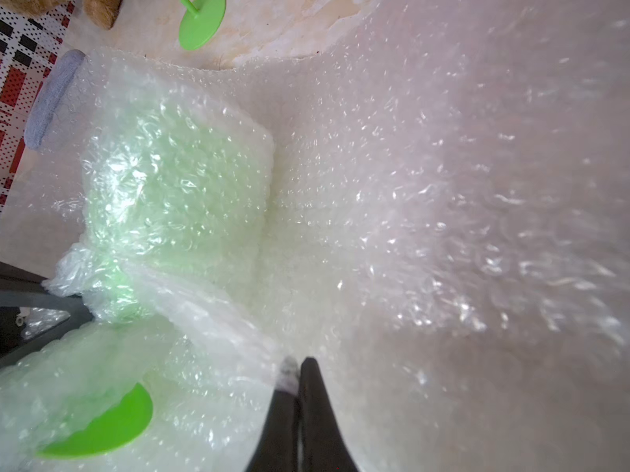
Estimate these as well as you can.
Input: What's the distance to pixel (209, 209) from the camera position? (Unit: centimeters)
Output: 13.5 cm.
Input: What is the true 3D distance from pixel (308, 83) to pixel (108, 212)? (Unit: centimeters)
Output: 17.4 cm.
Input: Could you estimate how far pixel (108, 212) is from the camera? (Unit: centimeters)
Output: 11.3 cm.
